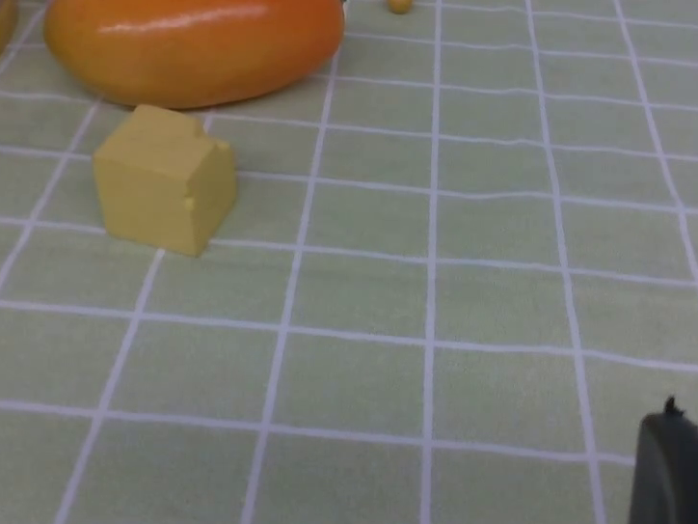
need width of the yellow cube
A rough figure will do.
roughly 0.05m
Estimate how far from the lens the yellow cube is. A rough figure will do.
roughly 0.29m
